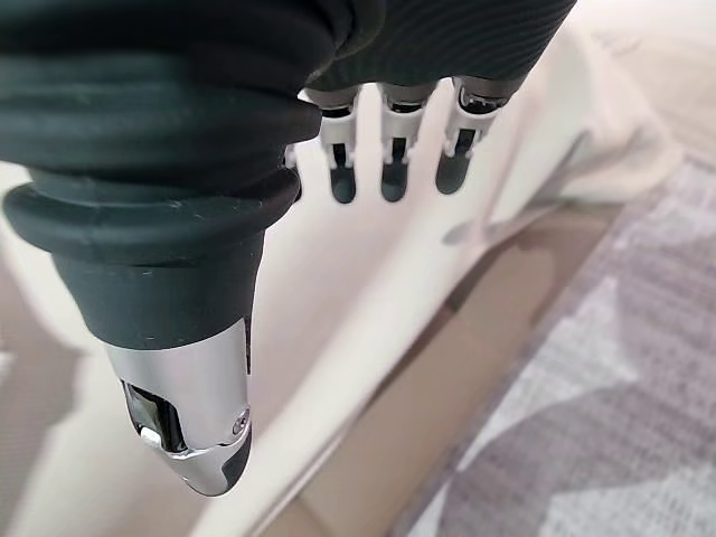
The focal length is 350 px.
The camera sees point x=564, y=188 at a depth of 12 inches.
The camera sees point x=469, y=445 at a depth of 15 inches.
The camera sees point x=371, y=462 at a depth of 9 inches.
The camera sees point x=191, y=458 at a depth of 3 inches.
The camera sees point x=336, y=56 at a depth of 3 inches.
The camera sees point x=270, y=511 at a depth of 9 inches.
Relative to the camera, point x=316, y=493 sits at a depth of 9 inches.
